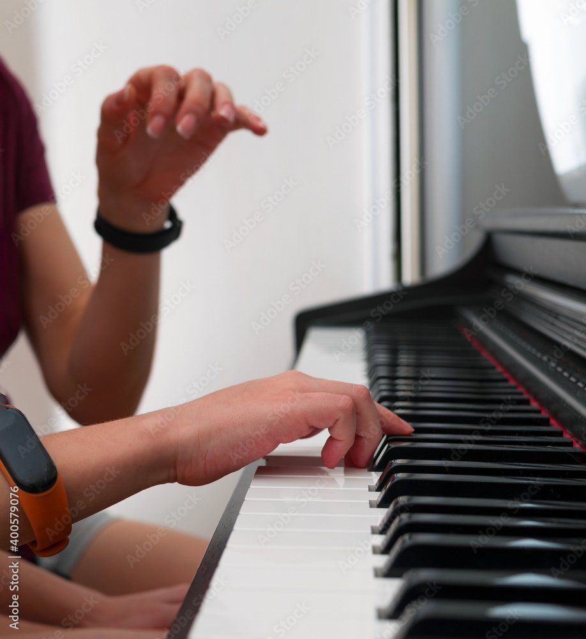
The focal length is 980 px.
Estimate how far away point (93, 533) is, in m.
0.550
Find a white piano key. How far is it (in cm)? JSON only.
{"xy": [306, 579], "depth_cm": 33.2}
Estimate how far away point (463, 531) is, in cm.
34.2
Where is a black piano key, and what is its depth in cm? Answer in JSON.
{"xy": [480, 439], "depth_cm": 41.8}
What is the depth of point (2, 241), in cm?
58.3
